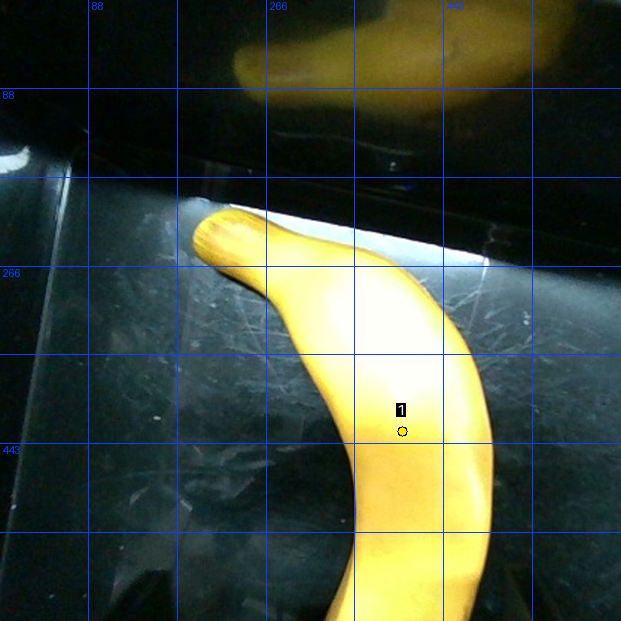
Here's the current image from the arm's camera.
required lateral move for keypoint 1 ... right
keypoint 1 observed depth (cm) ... 14
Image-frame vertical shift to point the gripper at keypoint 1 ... up
